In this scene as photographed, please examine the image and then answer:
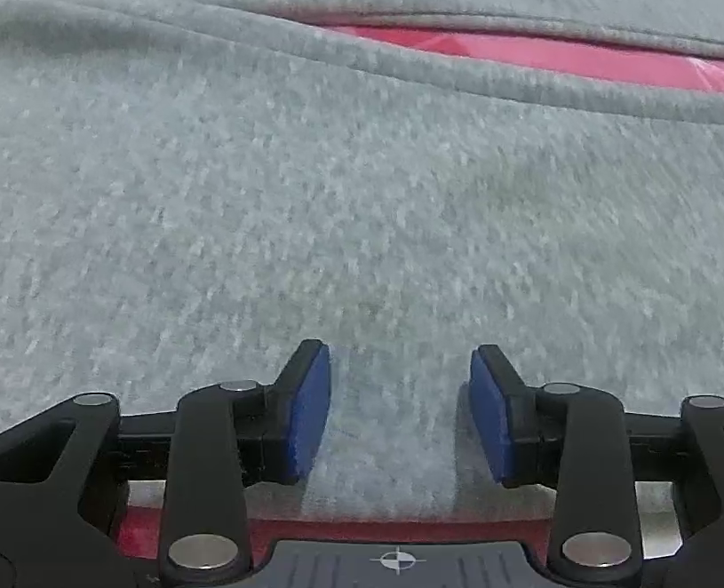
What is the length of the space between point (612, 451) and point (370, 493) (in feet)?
0.24

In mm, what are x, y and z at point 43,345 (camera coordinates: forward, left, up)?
(170, 88, -16)

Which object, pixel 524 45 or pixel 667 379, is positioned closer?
pixel 667 379

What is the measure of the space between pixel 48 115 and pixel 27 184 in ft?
0.14

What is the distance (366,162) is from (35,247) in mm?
116

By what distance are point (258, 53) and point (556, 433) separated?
0.687 feet

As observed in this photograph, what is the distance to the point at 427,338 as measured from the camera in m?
0.18

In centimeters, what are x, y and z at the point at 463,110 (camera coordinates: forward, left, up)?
(25.4, -4.0, 7.2)

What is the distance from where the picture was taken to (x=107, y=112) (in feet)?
0.79

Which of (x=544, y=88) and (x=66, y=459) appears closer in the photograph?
(x=66, y=459)

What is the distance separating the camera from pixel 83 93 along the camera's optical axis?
0.819ft

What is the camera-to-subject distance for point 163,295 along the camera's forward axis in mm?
186

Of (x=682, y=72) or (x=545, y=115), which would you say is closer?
(x=545, y=115)

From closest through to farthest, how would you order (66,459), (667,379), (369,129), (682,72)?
(66,459) → (667,379) → (369,129) → (682,72)

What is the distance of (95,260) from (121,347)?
0.113ft

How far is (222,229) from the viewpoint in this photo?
20.5cm

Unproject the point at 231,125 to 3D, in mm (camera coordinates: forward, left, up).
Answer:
(240, 49, 62)

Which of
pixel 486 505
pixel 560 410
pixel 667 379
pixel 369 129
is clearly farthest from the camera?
pixel 369 129

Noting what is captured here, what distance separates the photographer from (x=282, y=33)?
0.26 m

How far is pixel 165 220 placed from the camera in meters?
0.21

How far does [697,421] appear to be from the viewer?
0.09m

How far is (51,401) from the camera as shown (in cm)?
15.9

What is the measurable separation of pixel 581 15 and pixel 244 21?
0.617 feet
